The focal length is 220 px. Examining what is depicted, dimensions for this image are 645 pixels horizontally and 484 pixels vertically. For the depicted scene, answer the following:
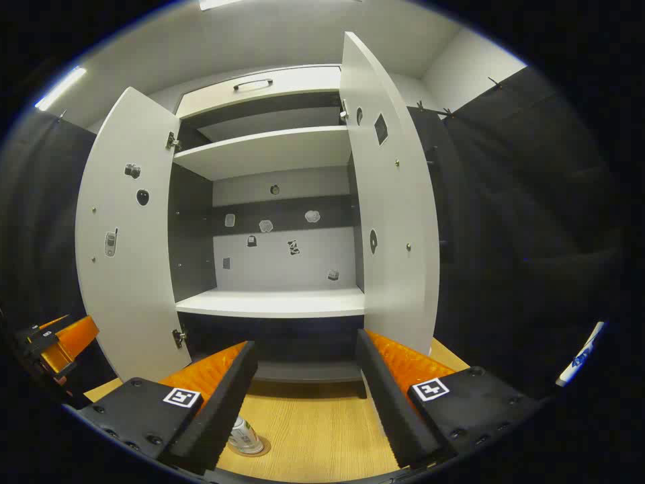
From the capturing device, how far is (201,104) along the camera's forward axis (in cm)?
42.3

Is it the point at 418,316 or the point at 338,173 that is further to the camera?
the point at 338,173

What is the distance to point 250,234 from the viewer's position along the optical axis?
767mm

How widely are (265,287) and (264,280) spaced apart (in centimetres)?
2.9

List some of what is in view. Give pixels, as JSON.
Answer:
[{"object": "bottle", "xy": [245, 436]}, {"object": "light wooden table", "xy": [318, 430]}]

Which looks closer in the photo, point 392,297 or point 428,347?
point 428,347

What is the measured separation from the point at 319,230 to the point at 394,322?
554 mm

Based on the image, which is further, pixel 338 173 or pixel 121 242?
pixel 338 173

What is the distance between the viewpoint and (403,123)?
18.9 centimetres

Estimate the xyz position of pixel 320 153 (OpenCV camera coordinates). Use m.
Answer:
(-0.001, -0.291, 0.576)

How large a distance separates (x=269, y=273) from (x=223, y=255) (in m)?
0.20

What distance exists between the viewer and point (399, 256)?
0.819ft

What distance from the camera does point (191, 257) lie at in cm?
57.0

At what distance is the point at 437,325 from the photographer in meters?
0.93

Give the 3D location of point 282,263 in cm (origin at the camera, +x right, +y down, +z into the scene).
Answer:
(-14.6, 8.9, 77.5)

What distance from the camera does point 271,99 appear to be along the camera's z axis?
1.499ft

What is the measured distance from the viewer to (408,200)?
0.702ft

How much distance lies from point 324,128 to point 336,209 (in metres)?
0.38
